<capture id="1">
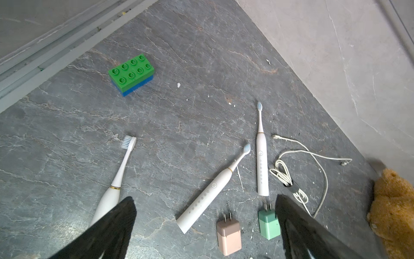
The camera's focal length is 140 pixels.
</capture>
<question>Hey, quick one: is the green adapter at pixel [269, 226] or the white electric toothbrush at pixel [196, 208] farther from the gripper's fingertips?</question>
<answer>The green adapter</answer>
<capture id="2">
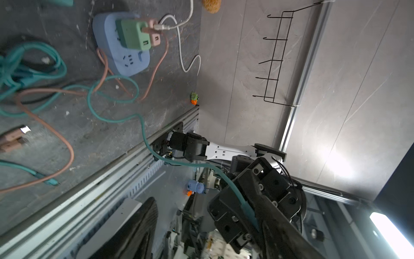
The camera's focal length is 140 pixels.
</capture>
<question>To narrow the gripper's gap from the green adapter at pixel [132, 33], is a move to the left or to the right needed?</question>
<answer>Left</answer>
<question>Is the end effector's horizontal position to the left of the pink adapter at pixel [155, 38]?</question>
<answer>No</answer>
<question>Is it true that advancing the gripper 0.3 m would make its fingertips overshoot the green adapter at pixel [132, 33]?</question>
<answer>Yes</answer>
